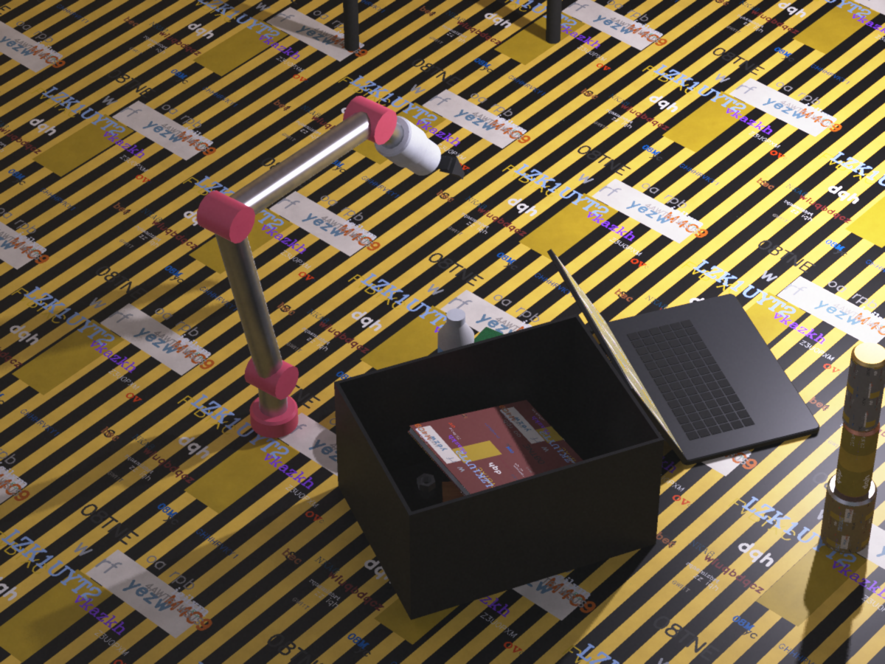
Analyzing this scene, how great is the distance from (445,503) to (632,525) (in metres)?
0.342

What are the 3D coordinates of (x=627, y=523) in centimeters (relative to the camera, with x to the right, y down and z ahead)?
(27.5, 28.5, 386.9)

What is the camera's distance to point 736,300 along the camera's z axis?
14.189 feet

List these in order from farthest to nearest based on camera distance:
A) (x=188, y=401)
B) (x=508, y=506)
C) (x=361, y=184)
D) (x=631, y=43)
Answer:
1. (x=631, y=43)
2. (x=361, y=184)
3. (x=188, y=401)
4. (x=508, y=506)

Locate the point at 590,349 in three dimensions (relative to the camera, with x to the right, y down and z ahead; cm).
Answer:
(22.5, 2.6, 395.8)

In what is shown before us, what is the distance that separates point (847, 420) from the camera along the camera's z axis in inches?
147.74

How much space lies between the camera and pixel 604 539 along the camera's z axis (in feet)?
12.702

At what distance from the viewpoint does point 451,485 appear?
3941 millimetres

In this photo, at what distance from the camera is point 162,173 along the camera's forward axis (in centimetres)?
460.0

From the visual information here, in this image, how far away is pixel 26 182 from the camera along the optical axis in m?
4.581

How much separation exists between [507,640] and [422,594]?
0.460 ft

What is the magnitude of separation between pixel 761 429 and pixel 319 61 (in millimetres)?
1242

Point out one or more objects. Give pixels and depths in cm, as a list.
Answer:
- can [864,387]: 369.3 cm

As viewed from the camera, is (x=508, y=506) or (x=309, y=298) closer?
(x=508, y=506)

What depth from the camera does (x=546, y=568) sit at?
12.667ft

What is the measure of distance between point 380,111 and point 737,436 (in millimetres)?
757

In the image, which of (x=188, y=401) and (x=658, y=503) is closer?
(x=658, y=503)

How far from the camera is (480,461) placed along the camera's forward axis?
12.646 feet
